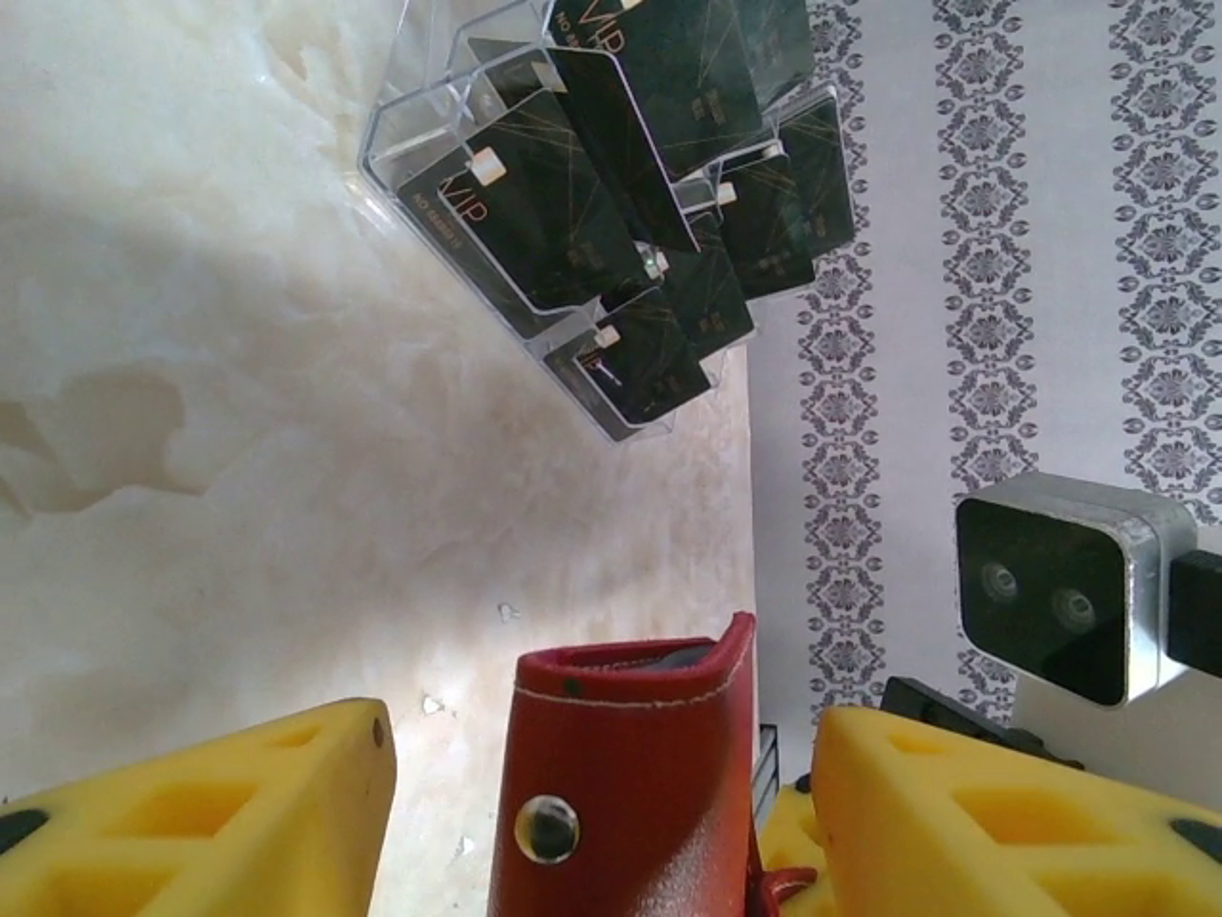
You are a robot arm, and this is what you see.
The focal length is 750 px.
<question>Depth estimate for the black VIP card seen at (541, 211), please.</question>
<answer>243 millimetres.</answer>
<question>What's the grasp width for the black VIP card seen at (541, 211)?</question>
<answer>43 millimetres.</answer>
<question>How far off is the wallet from whoever took this picture?</question>
<answer>76 millimetres.</answer>
